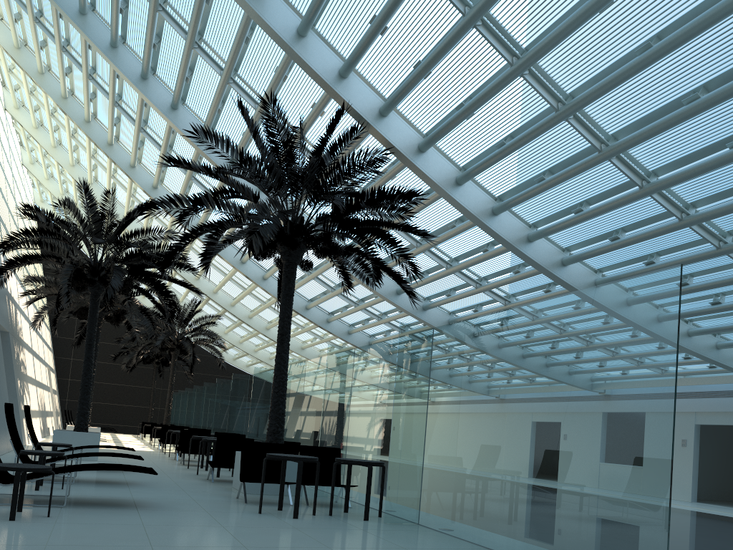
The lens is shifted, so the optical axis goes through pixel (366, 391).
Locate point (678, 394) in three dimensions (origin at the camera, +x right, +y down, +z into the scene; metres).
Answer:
(9.38, 0.09, 18.77)

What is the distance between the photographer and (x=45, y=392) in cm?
2768

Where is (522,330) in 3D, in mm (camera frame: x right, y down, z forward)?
(1657, -646, 6641)

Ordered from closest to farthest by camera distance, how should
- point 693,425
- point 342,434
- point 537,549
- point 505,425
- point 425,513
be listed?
point 537,549 < point 505,425 < point 425,513 < point 342,434 < point 693,425

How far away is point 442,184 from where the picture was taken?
1188 cm

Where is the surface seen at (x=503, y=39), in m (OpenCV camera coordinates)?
(1.95, -5.01, 8.89)

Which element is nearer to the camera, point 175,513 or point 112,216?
point 175,513

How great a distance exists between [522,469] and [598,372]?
1.36m

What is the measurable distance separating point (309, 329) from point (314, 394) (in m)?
13.4

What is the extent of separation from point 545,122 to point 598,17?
26519 millimetres

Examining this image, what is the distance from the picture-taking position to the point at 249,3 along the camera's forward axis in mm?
10523

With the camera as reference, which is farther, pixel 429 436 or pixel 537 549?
pixel 429 436

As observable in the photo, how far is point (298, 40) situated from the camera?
427 inches

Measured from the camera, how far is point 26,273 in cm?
2585

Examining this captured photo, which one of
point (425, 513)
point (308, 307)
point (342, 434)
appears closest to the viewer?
point (425, 513)

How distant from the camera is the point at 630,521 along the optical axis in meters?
5.05

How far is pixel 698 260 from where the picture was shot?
11.0 meters

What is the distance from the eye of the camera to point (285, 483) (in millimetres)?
9024

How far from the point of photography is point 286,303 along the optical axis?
11.2 m

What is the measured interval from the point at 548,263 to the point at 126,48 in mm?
11677

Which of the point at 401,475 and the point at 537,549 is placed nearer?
the point at 537,549

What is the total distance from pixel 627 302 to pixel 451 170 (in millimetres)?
7537

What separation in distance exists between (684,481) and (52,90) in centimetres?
2327
